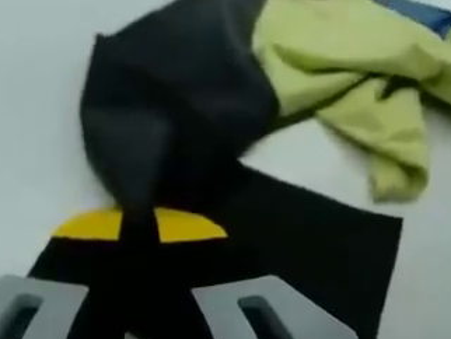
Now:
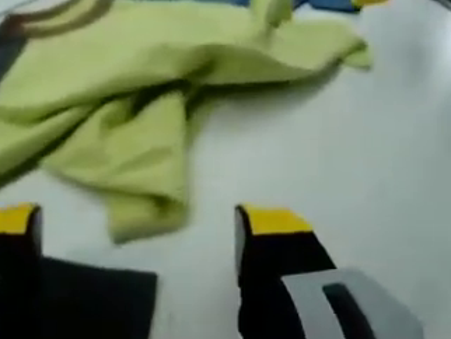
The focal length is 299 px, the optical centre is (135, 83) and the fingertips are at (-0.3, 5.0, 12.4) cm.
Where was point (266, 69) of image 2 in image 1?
out of view
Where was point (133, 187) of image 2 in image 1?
[401, 155]
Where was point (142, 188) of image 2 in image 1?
[407, 158]
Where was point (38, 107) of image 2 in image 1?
[320, 60]
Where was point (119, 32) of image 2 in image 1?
[356, 18]
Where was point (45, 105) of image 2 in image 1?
[327, 60]
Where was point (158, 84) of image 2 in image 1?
[407, 78]
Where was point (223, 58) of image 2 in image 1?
[448, 77]
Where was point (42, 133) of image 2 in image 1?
[327, 86]
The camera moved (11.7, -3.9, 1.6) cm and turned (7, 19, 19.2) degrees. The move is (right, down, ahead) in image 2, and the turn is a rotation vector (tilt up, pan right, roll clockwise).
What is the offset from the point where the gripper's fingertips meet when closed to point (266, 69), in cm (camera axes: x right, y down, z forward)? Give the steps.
In image 1: out of view, so can't triangulate
Estimated depth ≈ 18.9 cm
Right of the camera ≈ 8.9 cm
Down from the camera ≈ -1.0 cm
From the fingertips = (right, down, depth) − fingertips = (8.9, -1.0, 18.9) − (-0.3, 5.0, 12.4) = (9.2, -6.0, 6.5) cm
Between the fingers? no
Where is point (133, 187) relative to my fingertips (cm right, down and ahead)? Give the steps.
In image 1: (401, 155)
Lens distortion: too large to triangulate
Estimated depth ≈ 14.6 cm
Right of the camera ≈ -0.1 cm
Down from the camera ≈ 5.3 cm
From the fingertips = (right, down, depth) − fingertips = (-0.1, 5.3, 14.6) − (-0.3, 5.0, 12.4) = (0.2, 0.3, 2.2) cm
Between the fingers? no
